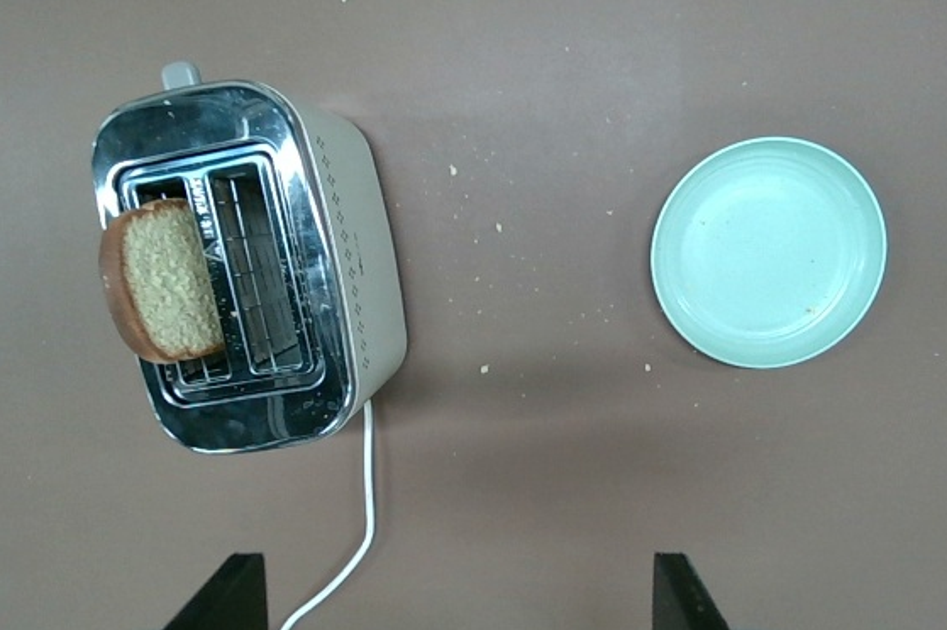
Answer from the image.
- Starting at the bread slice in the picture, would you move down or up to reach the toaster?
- Up
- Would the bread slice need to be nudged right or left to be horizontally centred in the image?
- Right
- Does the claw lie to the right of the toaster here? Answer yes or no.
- Yes
